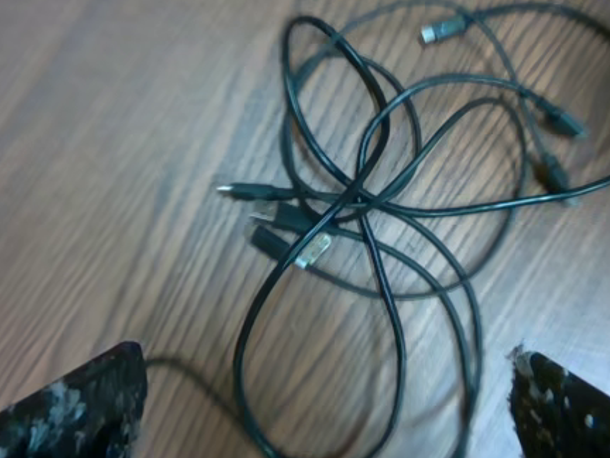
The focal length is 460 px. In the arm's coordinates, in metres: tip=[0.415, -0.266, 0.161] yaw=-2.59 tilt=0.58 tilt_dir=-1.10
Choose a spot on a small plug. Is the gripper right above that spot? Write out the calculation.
Small plug: at (239, 191)
Going straight down, the gripper lands at: (317, 302)
Error right in the picture ≈ -0.044 m
Error up in the picture ≈ 0.061 m
Picture right, in the arm's axes = (cos(yaw), sin(yaw)) = (cos(-2.59), sin(-2.59)) = (-0.852, -0.524)
Picture up, in the arm's axes = (-sin(yaw), cos(yaw)) = (0.524, -0.852)
Move = error right · picture right + error up · picture up = -0.044 · (-0.852, -0.524) + 0.061 · (0.524, -0.852) = (0.069, -0.029) m
New position = tip + move = (0.415, -0.266) + (0.069, -0.029) = (0.484, -0.295) m
Distance to move = √(0.069² + (-0.029)²) = 0.075 m
Lined up (within 0.02 m)? 0.075 ≥ 0.02, so no
